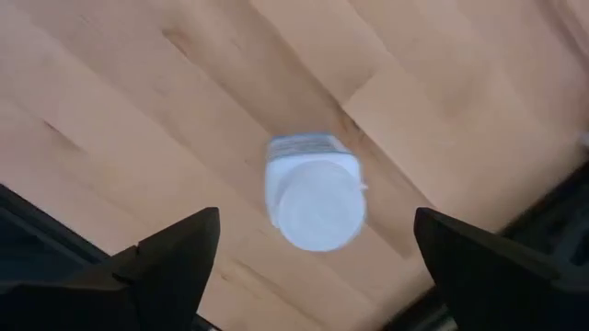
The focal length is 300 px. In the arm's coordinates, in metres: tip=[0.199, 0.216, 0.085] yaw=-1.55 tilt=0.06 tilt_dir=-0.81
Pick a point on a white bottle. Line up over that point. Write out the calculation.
White bottle: at (316, 203)
Going straight down, the gripper lands at: (315, 199)
Offset right in the picture ≈ 0.000 m
Offset up in the picture ≈ -0.002 m
Picture right, in the arm's axes = (cos(yaw), sin(yaw)) = (cos(-1.55), sin(-1.55)) = (0.021, -1.000)
Picture up, in the arm's axes = (-sin(yaw), cos(yaw)) = (1.000, 0.021)
Move = offset right * picture right + offset up * picture up = 0.000 * (0.021, -1.000) + (-0.002) * (1.000, 0.021) = (-0.002, 0.000) m
New position = tip + move = (0.199, 0.216) + (-0.002, 0.000) = (0.197, 0.216) m
Distance to move = sqrt((-0.002)^2 + 0.000^2) = 0.002 m
Lined up before moving (within 0.02 m)? 0.002 < 0.02, so yes
